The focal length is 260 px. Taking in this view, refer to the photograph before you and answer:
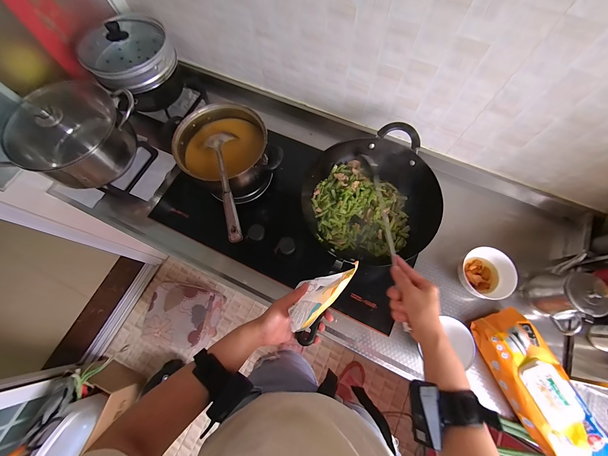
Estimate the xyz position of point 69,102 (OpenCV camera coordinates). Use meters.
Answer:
(-0.610, -0.327, 0.668)

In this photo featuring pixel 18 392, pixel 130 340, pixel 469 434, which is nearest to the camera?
pixel 469 434

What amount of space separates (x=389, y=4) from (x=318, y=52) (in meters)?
0.198

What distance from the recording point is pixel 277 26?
0.638m

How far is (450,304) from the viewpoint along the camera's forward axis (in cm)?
66.1

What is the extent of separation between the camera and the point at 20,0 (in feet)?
2.042

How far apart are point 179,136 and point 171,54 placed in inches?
10.50

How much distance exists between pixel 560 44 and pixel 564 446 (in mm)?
743

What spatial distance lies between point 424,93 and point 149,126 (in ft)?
2.723

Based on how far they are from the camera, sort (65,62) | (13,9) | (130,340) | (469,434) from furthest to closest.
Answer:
(130,340), (65,62), (13,9), (469,434)

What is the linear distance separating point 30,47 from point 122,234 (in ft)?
2.262

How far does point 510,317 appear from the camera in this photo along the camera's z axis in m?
0.594

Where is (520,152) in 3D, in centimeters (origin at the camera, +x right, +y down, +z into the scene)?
(54.2, -18.9, 64.4)

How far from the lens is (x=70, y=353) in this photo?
48.53 inches

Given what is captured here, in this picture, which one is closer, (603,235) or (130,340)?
(603,235)

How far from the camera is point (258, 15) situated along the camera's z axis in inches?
25.14

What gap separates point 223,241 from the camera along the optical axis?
957 mm

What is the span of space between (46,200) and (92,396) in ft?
2.877

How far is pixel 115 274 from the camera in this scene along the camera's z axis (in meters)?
1.359

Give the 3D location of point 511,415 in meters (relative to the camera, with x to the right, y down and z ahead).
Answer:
(0.466, 0.419, 0.575)

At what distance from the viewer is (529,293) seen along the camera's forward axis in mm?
637

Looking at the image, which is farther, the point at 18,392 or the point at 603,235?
the point at 18,392
